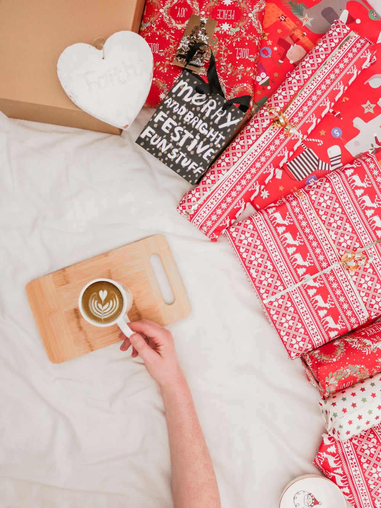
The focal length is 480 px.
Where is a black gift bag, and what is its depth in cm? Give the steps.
Location: (193, 123)
Opposite edges: (170, 169), (213, 56)
Span in the image = √((213 − 170)² + (169 − 56)²) = 121 px
Actual span ≈ 22.5 cm
Distance = focal length × actual span ÷ span in the image = 480 × 22.5 ÷ 121 = 89.3 cm
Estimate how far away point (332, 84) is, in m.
0.902
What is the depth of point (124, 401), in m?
0.941
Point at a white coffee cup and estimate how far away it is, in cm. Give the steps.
Location: (124, 309)
Opposite edges: (87, 283), (133, 332)
Span in the image = √((133 − 87)² + (332 − 283)²) = 67 px
Actual span ≈ 11.7 cm
Distance = focal length × actual span ÷ span in the image = 480 × 11.7 ÷ 67 = 83.8 cm
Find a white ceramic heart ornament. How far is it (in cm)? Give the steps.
Location: (109, 76)
Opposite edges: (59, 77), (151, 76)
Span in the image = √((151 − 59)² + (77 − 76)²) = 92 px
Actual span ≈ 16.5 cm
Distance = focal length × actual span ÷ span in the image = 480 × 16.5 ÷ 92 = 86.1 cm
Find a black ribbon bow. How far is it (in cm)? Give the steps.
Location: (214, 80)
Opposite edges: (188, 50), (244, 112)
Span in the image = √((244 − 188)² + (112 − 50)²) = 84 px
Actual span ≈ 15.6 cm
Distance = focal length × actual span ÷ span in the image = 480 × 15.6 ÷ 84 = 89.1 cm
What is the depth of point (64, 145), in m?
0.972
